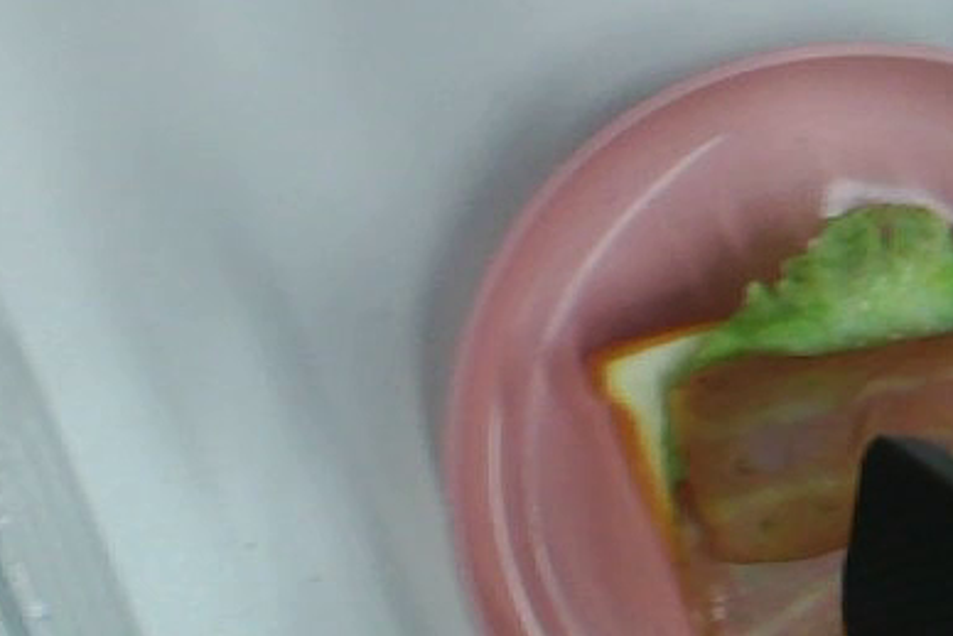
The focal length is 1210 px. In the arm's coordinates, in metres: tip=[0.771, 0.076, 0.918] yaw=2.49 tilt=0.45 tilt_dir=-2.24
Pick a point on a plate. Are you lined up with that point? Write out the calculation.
Plate: at (684, 205)
Going straight down, the gripper lands at: (345, 400)
Gap right in the picture ≈ 0.083 m
Gap up in the picture ≈ 0.049 m
Picture right, in the arm's axes = (cos(yaw), sin(yaw)) = (cos(2.49), sin(2.49)) = (-0.795, 0.606)
Picture up, in the arm's axes = (-sin(yaw), cos(yaw)) = (-0.606, -0.795)
Move = gap right × picture right + gap up × picture up = 0.083 × (-0.795, 0.606) + 0.049 × (-0.606, -0.795) = (-0.096, 0.011) m
Goal = tip + move = (0.771, 0.076) + (-0.096, 0.011) = (0.675, 0.087) m
Length of the move = √((-0.096)² + 0.011²) = 0.097 m
Lined up (within 0.02 m)? 0.097 ≥ 0.02, so no
